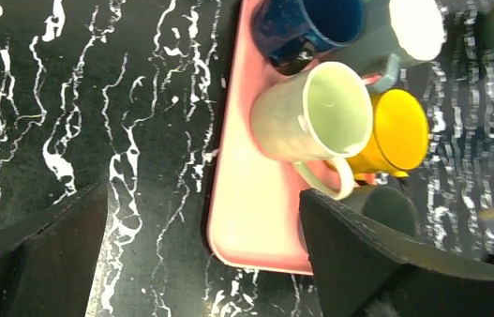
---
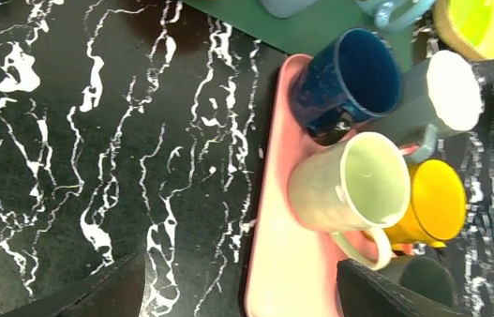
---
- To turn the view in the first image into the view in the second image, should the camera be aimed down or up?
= up
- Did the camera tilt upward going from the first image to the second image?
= yes
